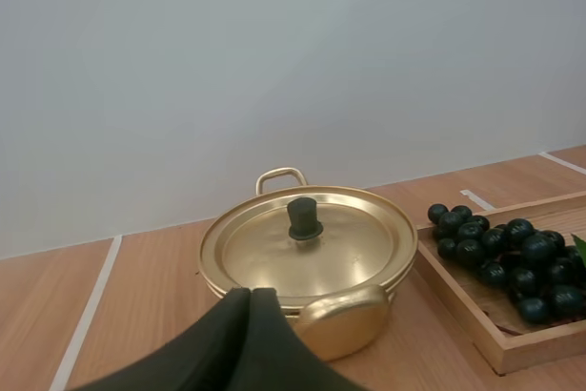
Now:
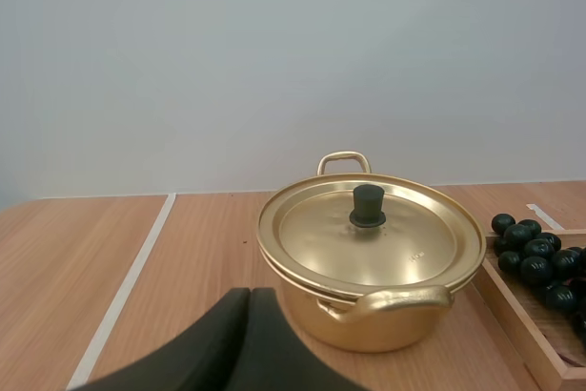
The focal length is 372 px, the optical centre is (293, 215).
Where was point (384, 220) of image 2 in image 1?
[322, 230]
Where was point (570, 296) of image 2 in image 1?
[501, 270]
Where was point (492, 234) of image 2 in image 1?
[429, 224]
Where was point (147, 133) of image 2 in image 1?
[80, 179]
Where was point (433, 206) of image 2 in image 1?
[367, 207]
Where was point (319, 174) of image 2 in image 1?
[257, 195]
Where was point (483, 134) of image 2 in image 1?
[410, 132]
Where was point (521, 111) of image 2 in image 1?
[440, 105]
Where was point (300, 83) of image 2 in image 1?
[228, 108]
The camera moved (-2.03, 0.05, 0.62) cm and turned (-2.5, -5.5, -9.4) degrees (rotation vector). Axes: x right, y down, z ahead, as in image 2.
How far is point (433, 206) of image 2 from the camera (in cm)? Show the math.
In image 1: (367, 207)
Lens distortion: small
With the camera's turn undone = (367, 207) rotated by (2.5, 5.5, 9.4) degrees = (407, 206)
Disparity in x = 407 - 433 = -26 px
Pixels from centre = 407 - 293 = 114 px
Depth = (focal length * move right - pixels from centre * move ahead) / disparity = (372 * (-2.03) - 114 * 0.62) / (-26) = (-755.16 - 70.68) / (-26) = -825.84 / (-26) = 31.8 cm
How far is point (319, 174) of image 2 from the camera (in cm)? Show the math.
In image 1: (257, 195)
Lens distortion: small
With the camera's turn undone = (257, 195) rotated by (2.5, 5.5, 9.4) degrees = (298, 176)
Disparity in x = 298 - 319 = -21 px
Pixels from centre = 298 - 293 = 5 px
Depth = (focal length * move right - pixels from centre * move ahead) / disparity = (372 * (-2.03) - 5 * 0.62) / (-21) = (-755.16 - 3.1) / (-21) = -758.26 / (-21) = 36.1 cm
